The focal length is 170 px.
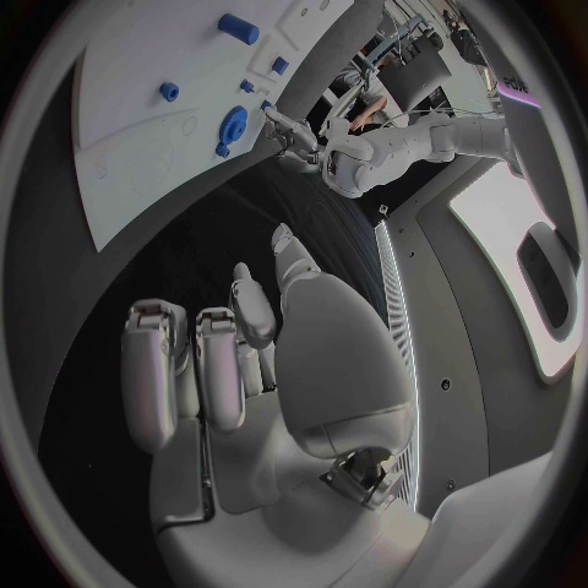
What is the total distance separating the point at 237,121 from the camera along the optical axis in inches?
7.89

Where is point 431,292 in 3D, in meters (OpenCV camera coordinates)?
(1.407, -0.016, 1.274)

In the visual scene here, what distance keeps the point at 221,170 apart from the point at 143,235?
215 mm

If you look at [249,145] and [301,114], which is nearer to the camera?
[249,145]

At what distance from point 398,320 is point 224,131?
1.796 meters

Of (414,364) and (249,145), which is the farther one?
(414,364)

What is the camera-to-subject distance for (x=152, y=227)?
20.6 cm

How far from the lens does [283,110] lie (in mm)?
350

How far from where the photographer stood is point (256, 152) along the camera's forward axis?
17.00 inches

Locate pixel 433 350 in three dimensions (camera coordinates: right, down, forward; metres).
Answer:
(1.173, 0.372, 1.015)

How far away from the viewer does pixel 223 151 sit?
23.1 cm

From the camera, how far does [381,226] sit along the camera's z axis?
2.568 metres

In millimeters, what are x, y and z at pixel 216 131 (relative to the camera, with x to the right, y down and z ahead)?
(-114, -203, 195)

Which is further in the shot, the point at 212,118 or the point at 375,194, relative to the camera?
the point at 375,194

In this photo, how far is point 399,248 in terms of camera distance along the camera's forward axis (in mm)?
1987

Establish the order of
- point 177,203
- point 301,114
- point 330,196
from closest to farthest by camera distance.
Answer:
1. point 177,203
2. point 301,114
3. point 330,196

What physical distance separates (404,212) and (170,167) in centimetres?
310.5

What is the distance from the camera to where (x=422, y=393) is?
919 mm

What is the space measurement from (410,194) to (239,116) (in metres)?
3.300

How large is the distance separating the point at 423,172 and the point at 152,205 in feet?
11.554

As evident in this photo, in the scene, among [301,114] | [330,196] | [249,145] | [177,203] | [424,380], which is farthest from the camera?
[330,196]

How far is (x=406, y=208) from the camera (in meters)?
2.266

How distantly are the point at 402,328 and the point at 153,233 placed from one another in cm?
179.2
